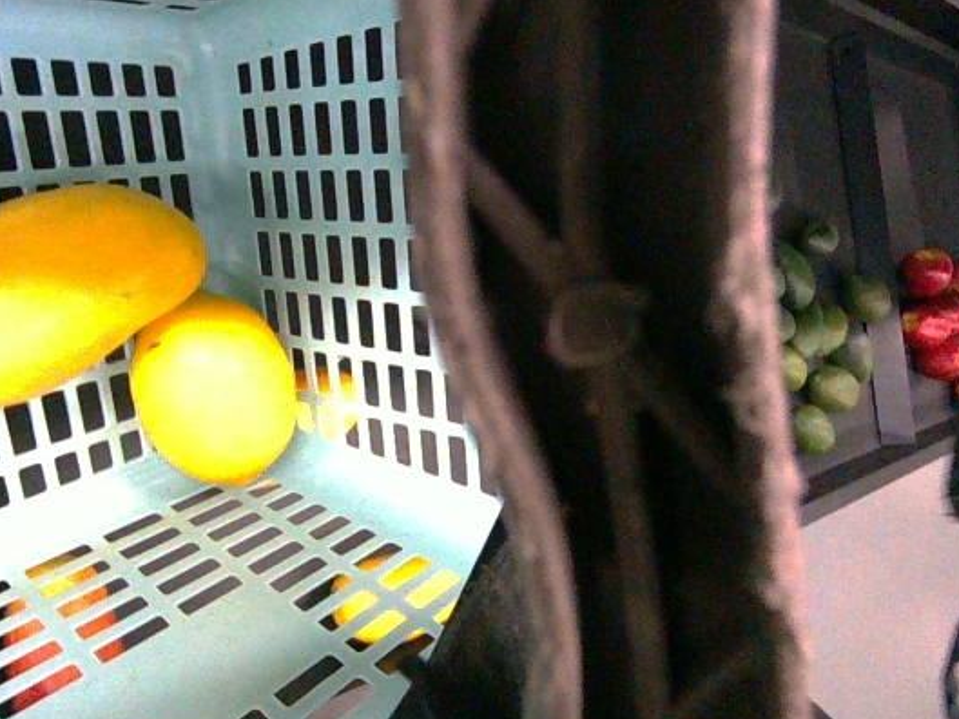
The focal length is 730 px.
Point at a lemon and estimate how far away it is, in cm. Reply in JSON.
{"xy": [216, 388], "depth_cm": 29.8}
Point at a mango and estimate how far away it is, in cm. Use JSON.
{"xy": [38, 296], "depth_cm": 23.7}
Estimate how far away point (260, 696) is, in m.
0.231
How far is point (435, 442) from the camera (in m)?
0.310
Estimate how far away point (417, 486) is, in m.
0.319
